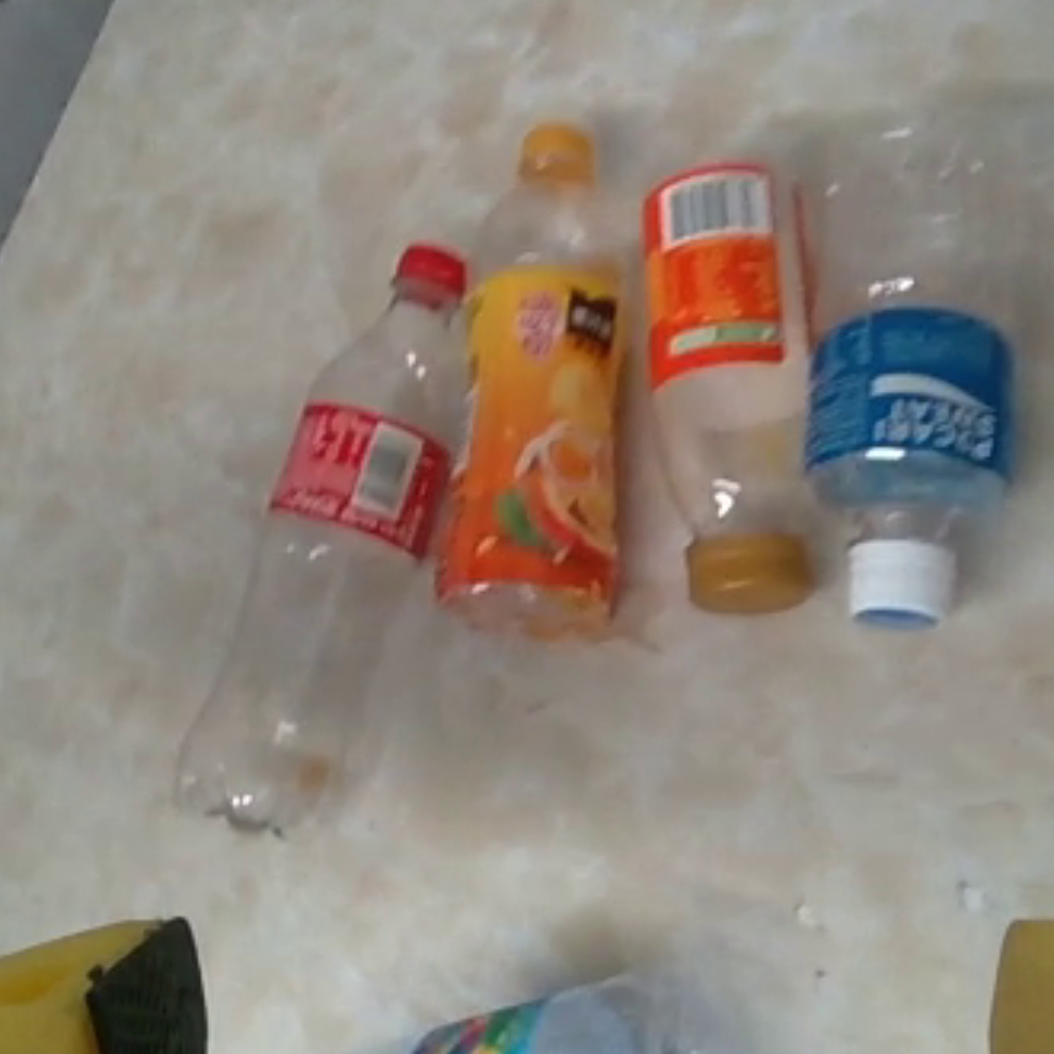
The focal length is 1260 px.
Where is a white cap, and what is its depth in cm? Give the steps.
Location: (902, 576)
Opposite edges: (851, 584), (953, 584)
Apparent size = 953 − 851 = 102 px
Real size ≈ 2.9 cm
Depth = focal length × real size ÷ apparent size = 1260 × 2.9 ÷ 102 = 35.8 cm
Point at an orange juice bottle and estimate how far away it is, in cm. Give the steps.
Location: (528, 560)
Opposite edges: (471, 373), (617, 388)
Apparent size = √((617 − 471)² + (388 − 373)²) = 147 px
Real size ≈ 5.3 cm
Depth = focal length × real size ÷ apparent size = 1260 × 5.3 ÷ 147 = 45.4 cm
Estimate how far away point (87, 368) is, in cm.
68.6
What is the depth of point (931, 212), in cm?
39.9
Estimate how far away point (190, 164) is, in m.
0.707
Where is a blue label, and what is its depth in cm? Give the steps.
Location: (918, 381)
Opposite edges: (812, 386), (1010, 395)
Apparent size = √((1010 − 812)² + (395 − 386)²) = 198 px
Real size ≈ 5.8 cm
Depth = focal length × real size ÷ apparent size = 1260 × 5.8 ÷ 198 = 36.9 cm
